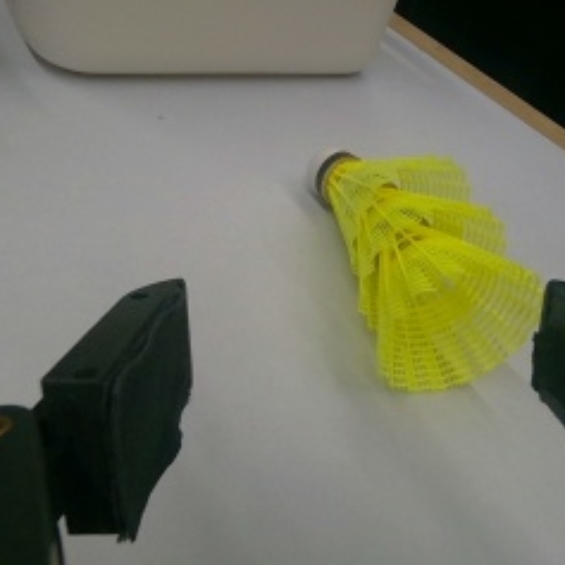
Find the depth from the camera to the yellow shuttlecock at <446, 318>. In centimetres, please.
around 21.3 cm
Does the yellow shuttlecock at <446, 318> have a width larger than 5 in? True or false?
false
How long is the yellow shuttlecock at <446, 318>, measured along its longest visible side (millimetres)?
around 97 mm
